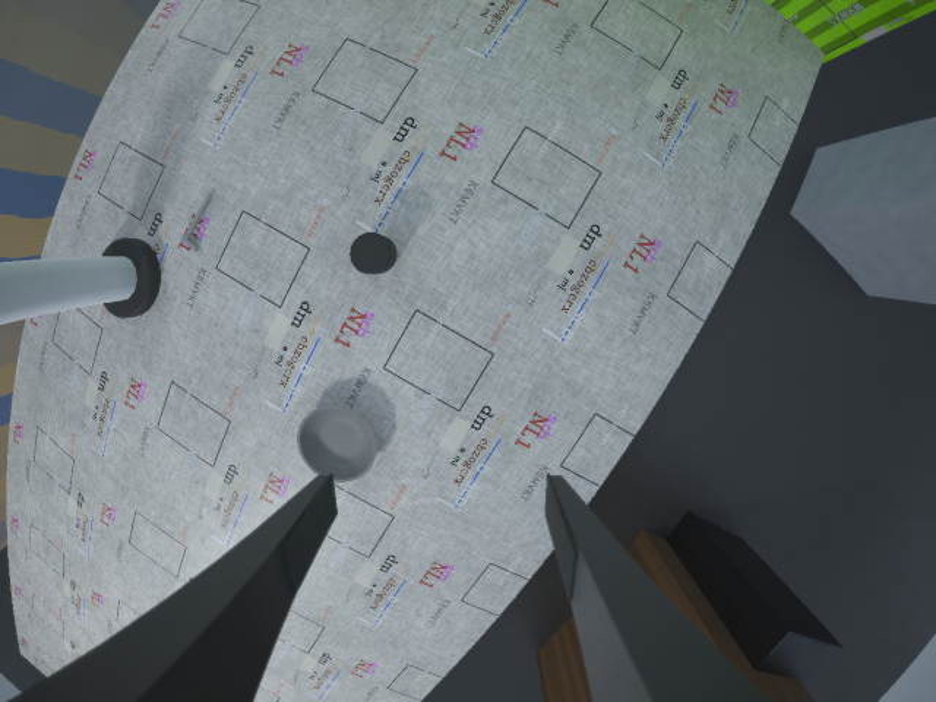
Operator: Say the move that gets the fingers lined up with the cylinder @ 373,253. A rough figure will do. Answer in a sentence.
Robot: For a straight-on approach to the cylinder @ 373,253, shift the end effector 76 mm left and 80 mm up.
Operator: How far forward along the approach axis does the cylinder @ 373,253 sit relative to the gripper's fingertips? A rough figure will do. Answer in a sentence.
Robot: The approach-axis offset between the TCP and the cylinder @ 373,253 is 278 mm.
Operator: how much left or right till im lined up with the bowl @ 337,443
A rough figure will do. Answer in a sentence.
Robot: Taken left-right from the claw, the bowl @ 337,443 is located 128 mm left.
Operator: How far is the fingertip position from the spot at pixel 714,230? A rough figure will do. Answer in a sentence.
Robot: Measured from the fingertips, the spot at pixel 714,230 is 431 mm away.
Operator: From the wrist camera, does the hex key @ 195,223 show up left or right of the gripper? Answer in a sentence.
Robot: To center on the hex key @ 195,223, the arm must translate left.
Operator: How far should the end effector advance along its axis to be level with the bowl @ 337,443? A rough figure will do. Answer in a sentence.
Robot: Along the tool axis, the bowl @ 337,443 sits beyond the tool tip by 312 mm.
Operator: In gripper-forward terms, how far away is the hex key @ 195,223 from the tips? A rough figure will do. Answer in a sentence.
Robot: The approach-axis offset between the TCP and the hex key @ 195,223 is 309 mm.
